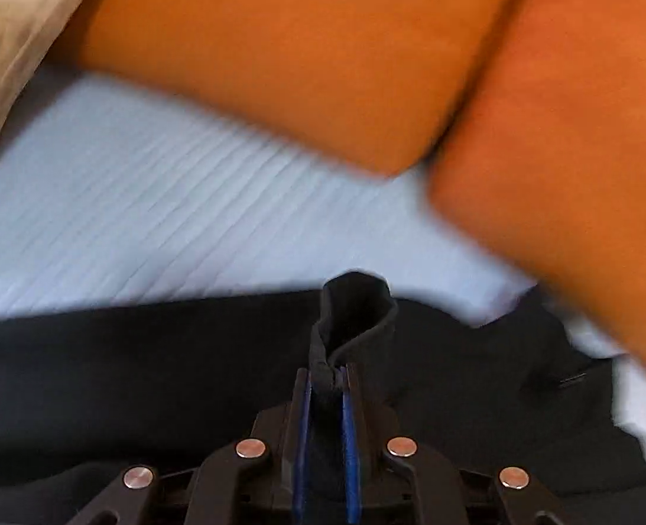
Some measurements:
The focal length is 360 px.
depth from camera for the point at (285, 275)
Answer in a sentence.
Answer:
The distance from the camera to the point at (285, 275) is 27.8 cm.
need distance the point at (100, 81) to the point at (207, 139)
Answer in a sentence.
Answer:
The real-world distance between the point at (100, 81) and the point at (207, 139) is approximately 18.2 cm.
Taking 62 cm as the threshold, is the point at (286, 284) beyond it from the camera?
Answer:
No.
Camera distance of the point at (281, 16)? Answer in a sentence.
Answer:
In this image, the depth of the point at (281, 16) is roughly 23.1 cm.
